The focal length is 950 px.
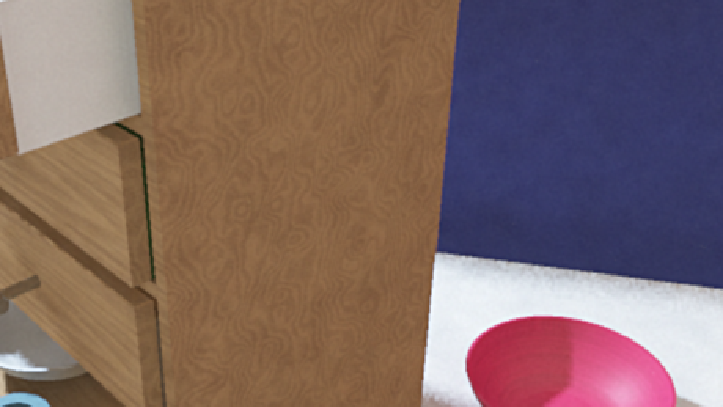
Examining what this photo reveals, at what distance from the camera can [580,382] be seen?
2.831 ft

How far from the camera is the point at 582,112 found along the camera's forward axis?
102.4 cm

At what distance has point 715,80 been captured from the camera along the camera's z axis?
0.986 m

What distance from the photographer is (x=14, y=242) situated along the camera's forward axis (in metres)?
0.568

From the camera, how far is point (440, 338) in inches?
36.28

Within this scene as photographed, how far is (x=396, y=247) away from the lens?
0.604 metres

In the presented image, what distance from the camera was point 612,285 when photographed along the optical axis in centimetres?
101.4

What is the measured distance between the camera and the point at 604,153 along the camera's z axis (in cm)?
104.2

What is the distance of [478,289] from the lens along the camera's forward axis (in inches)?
39.18
